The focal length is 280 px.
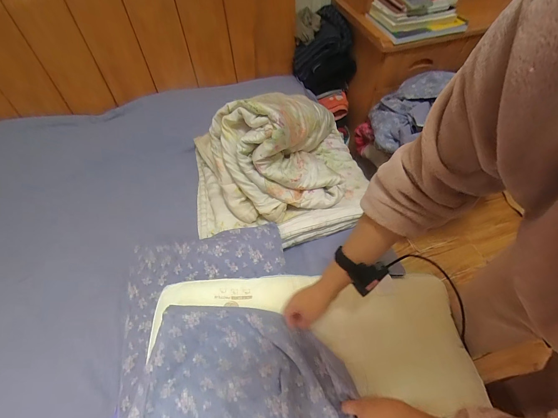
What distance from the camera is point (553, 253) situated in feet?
0.880

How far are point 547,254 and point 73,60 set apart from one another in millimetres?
1361

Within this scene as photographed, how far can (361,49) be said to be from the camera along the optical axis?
1.212 metres

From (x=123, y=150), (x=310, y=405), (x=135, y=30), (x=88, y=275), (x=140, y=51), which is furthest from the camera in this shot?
(x=123, y=150)

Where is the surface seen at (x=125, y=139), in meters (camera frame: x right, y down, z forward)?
(-0.641, -0.291, 1.180)

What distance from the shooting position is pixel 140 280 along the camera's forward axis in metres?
0.721

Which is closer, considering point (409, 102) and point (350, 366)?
point (350, 366)

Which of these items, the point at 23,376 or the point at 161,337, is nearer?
the point at 161,337

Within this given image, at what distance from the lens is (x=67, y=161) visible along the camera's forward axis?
118.3cm

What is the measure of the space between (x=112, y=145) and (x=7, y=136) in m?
0.346

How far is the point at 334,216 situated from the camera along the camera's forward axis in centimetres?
78.1

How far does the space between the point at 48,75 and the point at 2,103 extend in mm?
186

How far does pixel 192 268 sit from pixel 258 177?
28.6 centimetres

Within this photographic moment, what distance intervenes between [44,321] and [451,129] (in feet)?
3.650

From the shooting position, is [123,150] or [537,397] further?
[123,150]

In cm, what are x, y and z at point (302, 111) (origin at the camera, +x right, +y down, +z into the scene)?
(6.2, -26.2, 75.6)

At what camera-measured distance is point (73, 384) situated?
74.3 centimetres

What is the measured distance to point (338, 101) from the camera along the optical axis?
48.87 inches

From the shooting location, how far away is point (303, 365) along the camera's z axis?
528 mm

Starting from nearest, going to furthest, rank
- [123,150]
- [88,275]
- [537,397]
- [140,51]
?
[537,397], [88,275], [140,51], [123,150]

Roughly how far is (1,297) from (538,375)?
149.6cm

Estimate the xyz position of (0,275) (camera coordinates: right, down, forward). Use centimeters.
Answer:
(-84.0, 20.2, 85.0)

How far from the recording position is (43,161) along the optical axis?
3.772 ft
